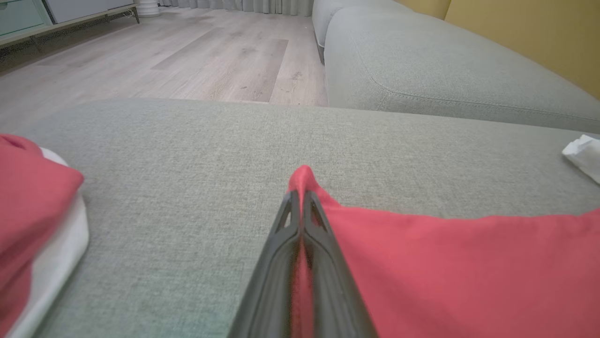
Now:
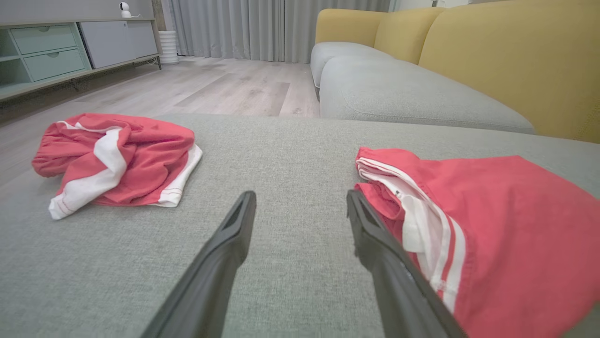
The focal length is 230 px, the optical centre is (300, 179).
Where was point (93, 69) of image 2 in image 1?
[54, 24]
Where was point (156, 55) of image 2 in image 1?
[132, 6]
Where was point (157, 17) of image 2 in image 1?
out of view
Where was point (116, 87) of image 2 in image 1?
[85, 46]
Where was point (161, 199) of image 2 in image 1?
out of view
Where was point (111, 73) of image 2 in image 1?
[81, 29]
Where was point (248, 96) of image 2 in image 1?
[240, 56]
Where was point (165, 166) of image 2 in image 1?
out of view
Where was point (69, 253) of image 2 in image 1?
out of view
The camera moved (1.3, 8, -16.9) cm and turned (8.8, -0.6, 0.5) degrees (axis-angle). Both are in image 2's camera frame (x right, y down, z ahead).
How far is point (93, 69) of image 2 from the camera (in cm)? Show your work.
In image 1: (54, 24)
Lens distortion: too large to triangulate
Depth ~ 165.0 cm
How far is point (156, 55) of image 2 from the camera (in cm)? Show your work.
In image 1: (132, 6)
Lens distortion: too large to triangulate
Depth ~ 238.1 cm
